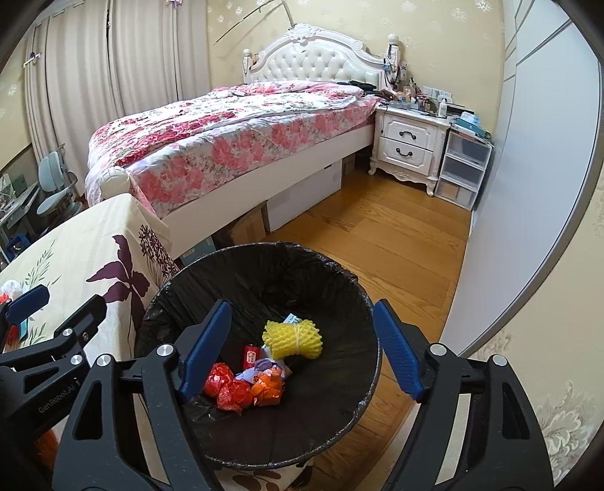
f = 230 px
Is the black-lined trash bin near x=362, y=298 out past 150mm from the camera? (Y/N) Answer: Y
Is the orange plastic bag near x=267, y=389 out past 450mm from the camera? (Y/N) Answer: N
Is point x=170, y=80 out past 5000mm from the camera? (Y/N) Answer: N
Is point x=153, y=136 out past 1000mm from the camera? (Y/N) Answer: N
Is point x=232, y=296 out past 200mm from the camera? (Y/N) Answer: Y
